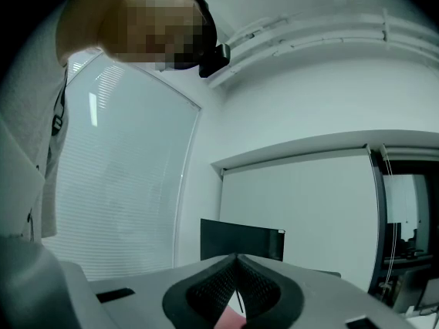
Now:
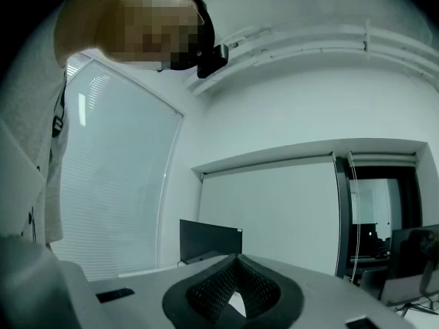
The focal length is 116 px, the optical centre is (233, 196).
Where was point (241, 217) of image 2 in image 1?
[267, 216]
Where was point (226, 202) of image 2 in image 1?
[251, 199]
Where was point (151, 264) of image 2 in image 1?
[167, 267]
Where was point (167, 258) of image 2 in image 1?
[186, 259]
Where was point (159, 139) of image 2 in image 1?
[176, 132]
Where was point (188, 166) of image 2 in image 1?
[207, 162]
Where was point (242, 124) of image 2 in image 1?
[267, 115]
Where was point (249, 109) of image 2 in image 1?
[272, 100]
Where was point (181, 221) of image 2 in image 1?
[202, 220]
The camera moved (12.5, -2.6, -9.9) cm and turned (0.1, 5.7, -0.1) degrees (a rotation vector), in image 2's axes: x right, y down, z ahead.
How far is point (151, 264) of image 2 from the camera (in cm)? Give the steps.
Same point in image 1: (167, 267)
Lens distortion: too large to triangulate
Estimated depth ≈ 87.5 cm
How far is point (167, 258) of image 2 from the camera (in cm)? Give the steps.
Same point in image 1: (186, 259)
Lens distortion: too large to triangulate
Estimated depth ≈ 100.7 cm
